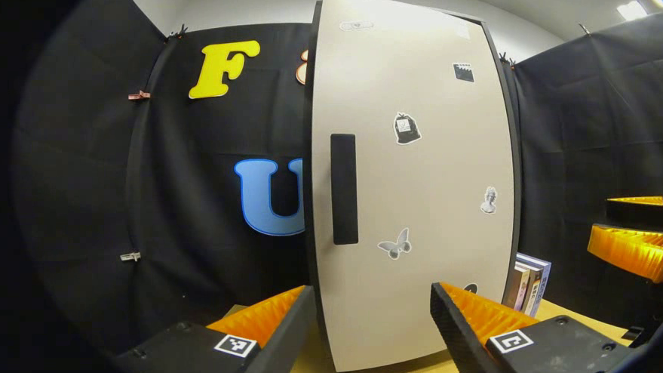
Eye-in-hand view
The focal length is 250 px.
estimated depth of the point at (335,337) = 14.2 inches
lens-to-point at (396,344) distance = 14.6 inches
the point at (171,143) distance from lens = 31.9 inches
